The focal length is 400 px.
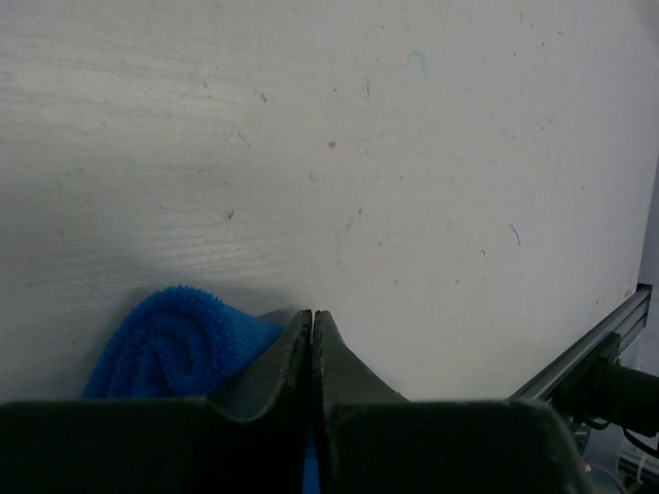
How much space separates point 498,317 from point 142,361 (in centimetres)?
24.3

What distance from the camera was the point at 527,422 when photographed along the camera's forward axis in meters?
0.033

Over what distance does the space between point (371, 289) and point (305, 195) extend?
0.058m

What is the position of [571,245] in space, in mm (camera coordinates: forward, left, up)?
(362, -214, 4)

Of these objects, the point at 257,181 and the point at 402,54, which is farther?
the point at 402,54

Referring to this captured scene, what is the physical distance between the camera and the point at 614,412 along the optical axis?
1.351ft

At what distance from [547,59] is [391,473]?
1.025 ft

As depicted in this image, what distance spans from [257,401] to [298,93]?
0.107 m

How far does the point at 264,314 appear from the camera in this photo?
14.5cm

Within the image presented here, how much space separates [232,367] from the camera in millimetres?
100

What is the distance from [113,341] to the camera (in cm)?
10.7

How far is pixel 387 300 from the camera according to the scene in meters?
0.192

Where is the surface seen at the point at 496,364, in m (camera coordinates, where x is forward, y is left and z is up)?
(0.292, -0.117, -0.084)

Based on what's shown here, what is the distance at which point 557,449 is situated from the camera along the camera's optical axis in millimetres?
32

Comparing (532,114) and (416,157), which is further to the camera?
(532,114)

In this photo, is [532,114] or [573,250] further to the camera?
[573,250]

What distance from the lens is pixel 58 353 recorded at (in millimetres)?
103
